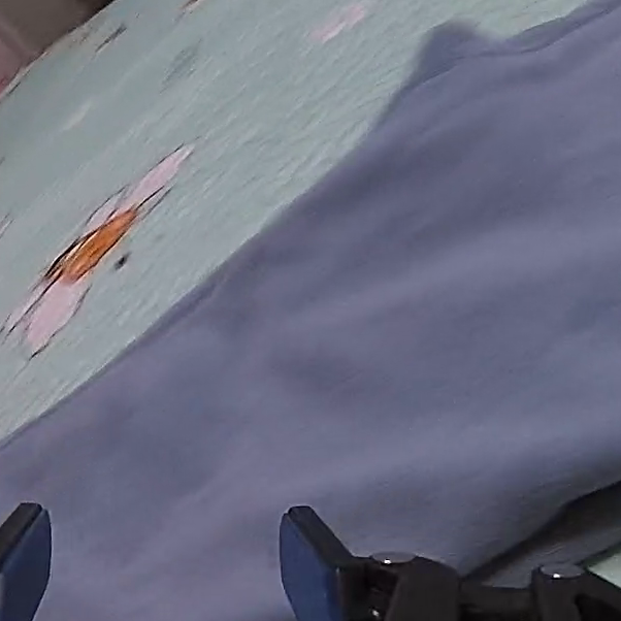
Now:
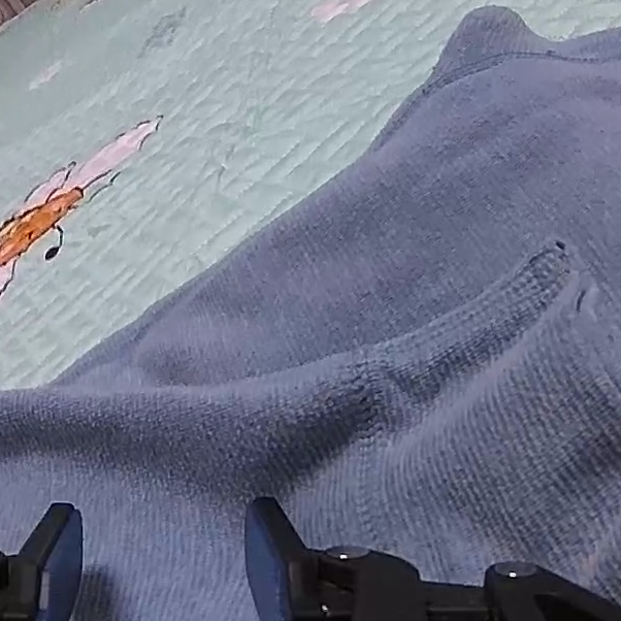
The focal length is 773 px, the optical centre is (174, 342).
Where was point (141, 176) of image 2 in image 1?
[190, 190]
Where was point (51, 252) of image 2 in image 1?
[120, 261]
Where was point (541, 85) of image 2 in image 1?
[485, 75]
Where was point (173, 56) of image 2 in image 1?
[198, 85]
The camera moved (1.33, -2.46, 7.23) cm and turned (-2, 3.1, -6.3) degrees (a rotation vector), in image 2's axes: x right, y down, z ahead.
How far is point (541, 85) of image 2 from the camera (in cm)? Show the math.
Match in image 1: (485, 75)
Lens distortion: too large to triangulate
Estimated depth ≈ 16.5 cm
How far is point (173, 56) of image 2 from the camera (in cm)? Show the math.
Match in image 1: (198, 85)
Lens distortion: too large to triangulate
Estimated depth ≈ 57.2 cm
